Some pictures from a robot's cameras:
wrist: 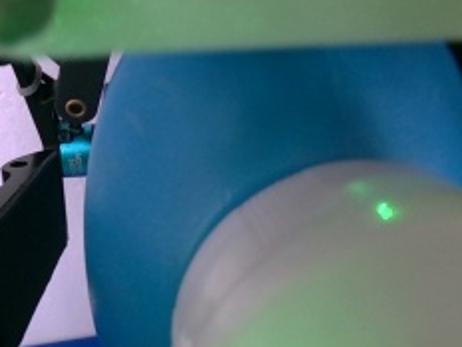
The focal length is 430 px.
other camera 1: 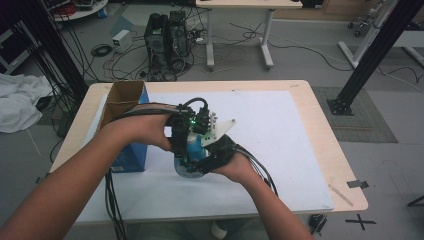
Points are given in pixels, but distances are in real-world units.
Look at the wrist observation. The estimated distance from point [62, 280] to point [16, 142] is 4 inches.
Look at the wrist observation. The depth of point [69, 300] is 11 inches.
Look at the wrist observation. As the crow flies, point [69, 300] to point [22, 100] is 5 inches.
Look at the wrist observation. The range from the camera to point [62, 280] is 11 inches.
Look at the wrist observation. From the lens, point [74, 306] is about 11 inches away.
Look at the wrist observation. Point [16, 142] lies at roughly 10 inches from the camera.
